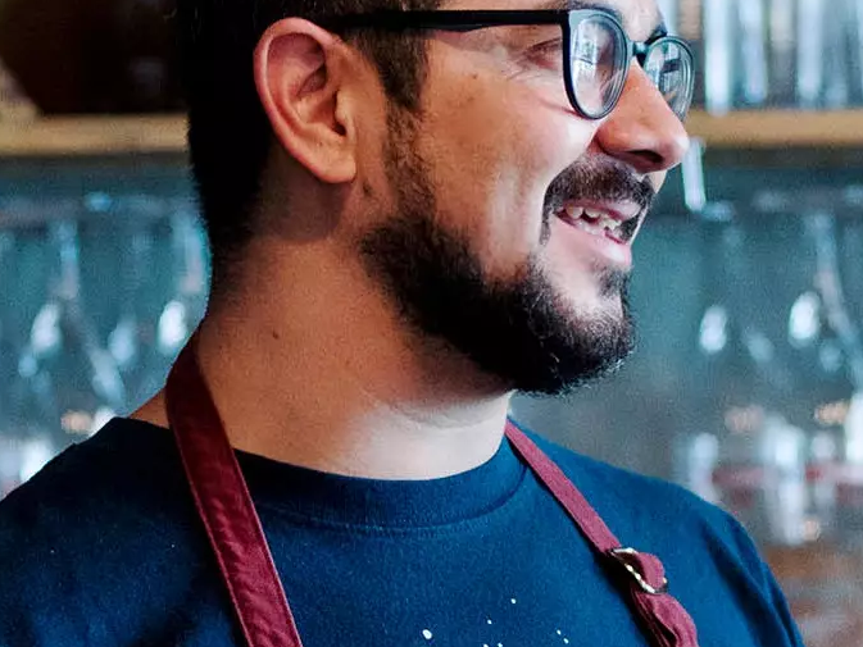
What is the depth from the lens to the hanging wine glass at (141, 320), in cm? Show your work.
Opposite edges: (137, 210), (134, 409)
Physical span across the view ≈ 21.7 cm
Apparent span = sqrt((137 - 134)^2 + (409 - 210)^2) = 199 px
Focal length ≈ 2200 px
Distance from the camera = focal length * physical span / apparent span = 2200 * 21.7 / 199 = 239.9 cm
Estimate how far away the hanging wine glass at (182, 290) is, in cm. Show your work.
Opposite edges: (185, 205), (164, 375)
Physical span across the view ≈ 18.2 cm
Apparent span = sqrt((185 - 164)^2 + (375 - 205)^2) = 171 px
Distance from the camera = focal length * physical span / apparent span = 2200 * 18.2 / 171 = 234.2 cm
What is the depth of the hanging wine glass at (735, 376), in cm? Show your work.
Opposite edges: (711, 209), (750, 527)
Physical span across the view ≈ 35.6 cm
Apparent span = sqrt((750 - 711)^2 + (527 - 209)^2) = 320 px
Distance from the camera = focal length * physical span / apparent span = 2200 * 35.6 / 320 = 244.8 cm
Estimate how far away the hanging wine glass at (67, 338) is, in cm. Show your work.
Opposite edges: (69, 218), (69, 446)
Physical span across the view ≈ 24.1 cm
Apparent span = 446 - 218 = 228 px
Distance from the camera = focal length * physical span / apparent span = 2200 * 24.1 / 228 = 232.5 cm
